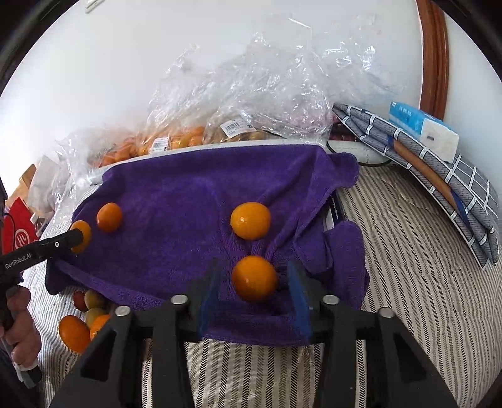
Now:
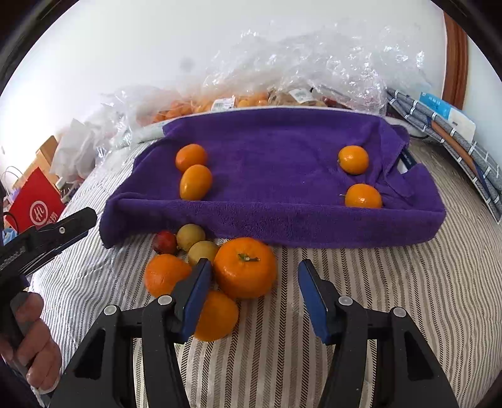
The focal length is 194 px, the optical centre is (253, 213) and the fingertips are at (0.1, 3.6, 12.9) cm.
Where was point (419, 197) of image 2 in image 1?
[337, 272]
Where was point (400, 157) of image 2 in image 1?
[329, 205]
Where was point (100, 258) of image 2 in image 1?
[51, 301]
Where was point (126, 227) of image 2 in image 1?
[64, 280]
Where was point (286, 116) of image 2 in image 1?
[206, 159]
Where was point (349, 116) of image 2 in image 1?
[277, 151]
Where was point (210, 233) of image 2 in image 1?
[107, 300]
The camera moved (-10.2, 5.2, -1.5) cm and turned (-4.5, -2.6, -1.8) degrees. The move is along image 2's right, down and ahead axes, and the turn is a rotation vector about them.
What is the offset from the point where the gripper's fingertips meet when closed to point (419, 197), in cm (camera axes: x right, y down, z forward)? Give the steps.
In image 1: (337, 272)
Lens distortion: too large to triangulate
Depth ~ 14.3 cm
Right of the camera ~ 16.8 cm
Down from the camera ~ -1.6 cm
From the fingertips = (right, down, depth) - fingertips = (16.8, -1.6, 14.3) - (0.1, 3.6, 12.9) = (16.7, -5.2, 1.4) cm
Between the fingers? no
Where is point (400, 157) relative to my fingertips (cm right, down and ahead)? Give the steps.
In image 1: (329, 205)
Lens distortion: too large to triangulate
Depth ~ 18.0 cm
Right of the camera ~ 18.1 cm
Down from the camera ~ -6.9 cm
From the fingertips = (right, down, depth) - fingertips = (18.1, -6.9, 18.0) - (0.1, 3.6, 12.9) = (18.0, -10.5, 5.1) cm
Between the fingers? no
